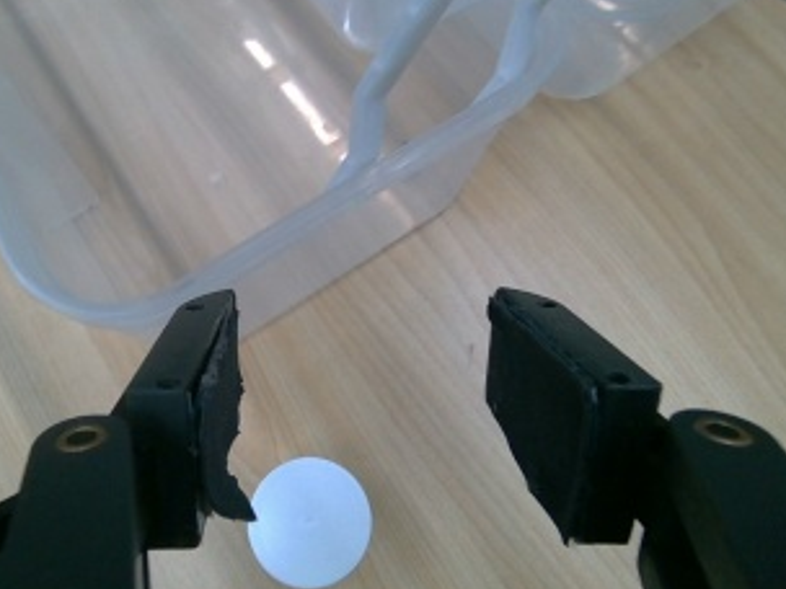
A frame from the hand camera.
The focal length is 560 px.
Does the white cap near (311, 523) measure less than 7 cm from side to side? Yes.
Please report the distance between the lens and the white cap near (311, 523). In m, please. 0.176
